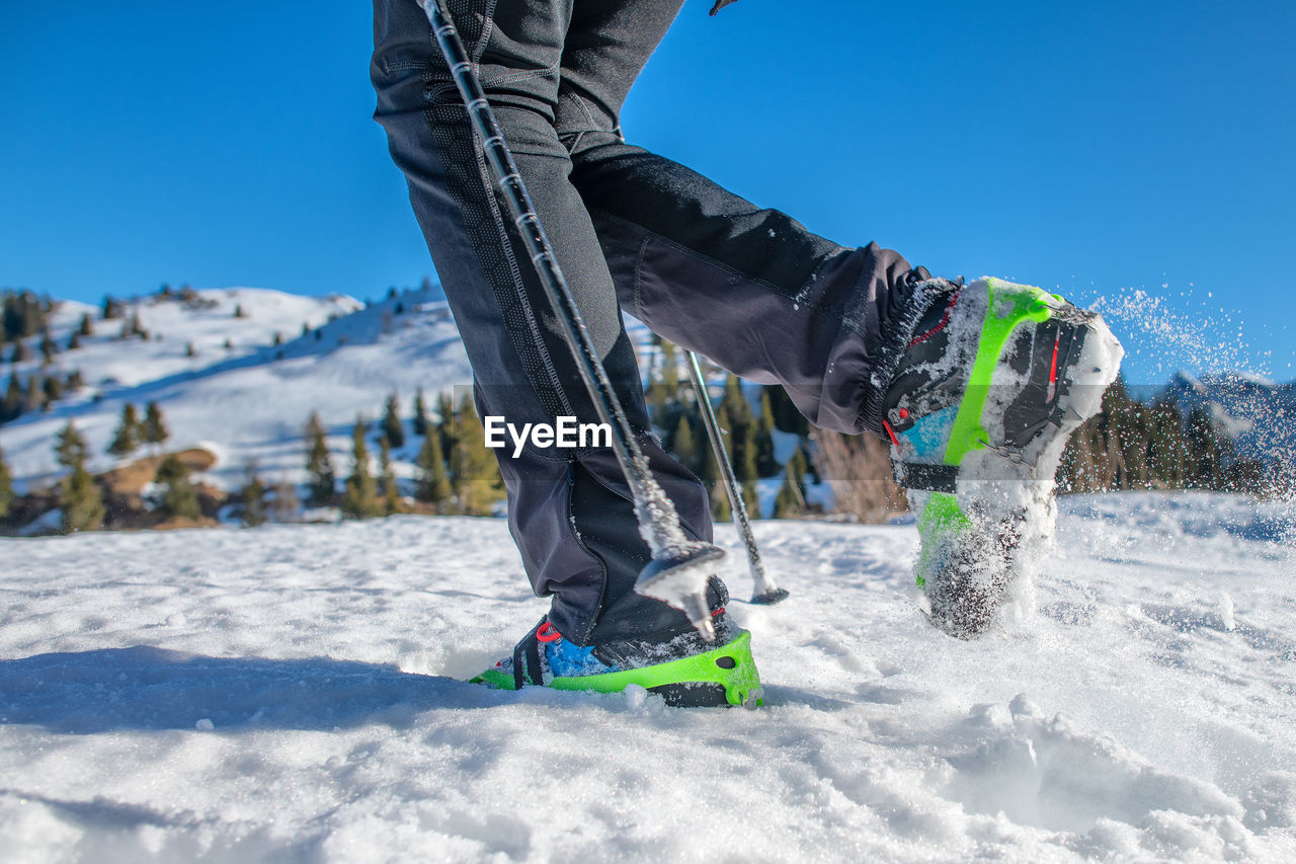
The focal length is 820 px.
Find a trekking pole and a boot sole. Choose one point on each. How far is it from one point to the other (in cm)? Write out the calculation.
Trekking pole: at (734, 494), depth ≈ 97.6 cm
Boot sole: at (671, 678), depth ≈ 67.6 cm
Offset across the image ≈ 15.2 cm
Depth offset = 97.6 − 67.6 = 30.0 cm
Total distance = √(offset across the image² + depth offset²) = √(15.2² + 30.0²) = 33.6 cm
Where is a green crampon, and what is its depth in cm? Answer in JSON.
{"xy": [976, 393], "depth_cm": 66.0}
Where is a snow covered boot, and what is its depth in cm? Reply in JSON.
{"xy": [989, 434], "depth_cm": 66.6}
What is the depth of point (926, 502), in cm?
71.7
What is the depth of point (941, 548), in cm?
71.2
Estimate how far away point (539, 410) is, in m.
0.65
